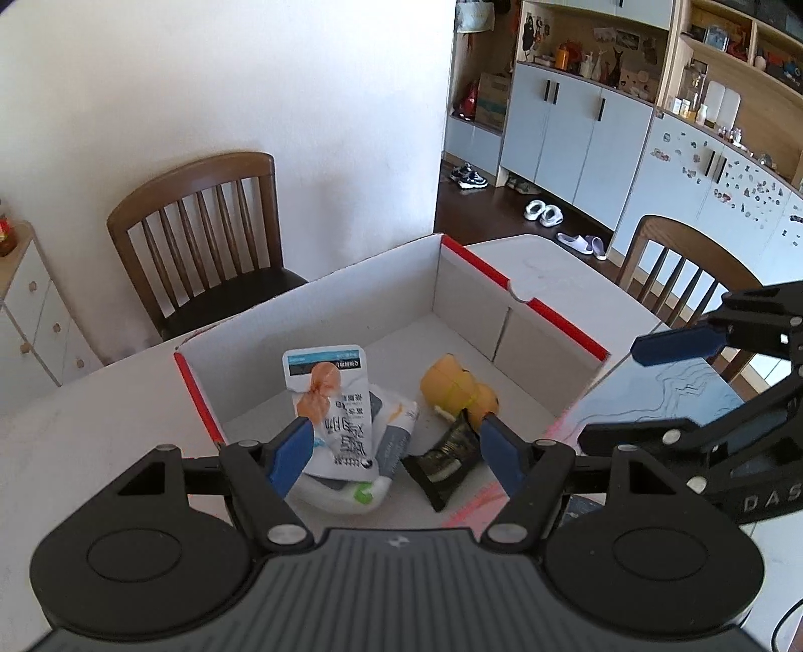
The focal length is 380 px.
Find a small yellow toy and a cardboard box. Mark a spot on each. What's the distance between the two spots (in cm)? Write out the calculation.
Small yellow toy: pixel (450, 388), depth ≈ 32.3 cm
Cardboard box: pixel (495, 87), depth ≈ 214.4 cm
Difference in the image plane ≈ 188.0 cm
Depth difference = 214.4 - 32.3 = 182.1 cm
Distance = sqrt(difference in the image plane^2 + depth difference^2) = sqrt(188.0^2 + 182.1^2) = 261.7 cm
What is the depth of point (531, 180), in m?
2.283
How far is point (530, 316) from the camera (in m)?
0.326
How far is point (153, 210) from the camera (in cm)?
71.8
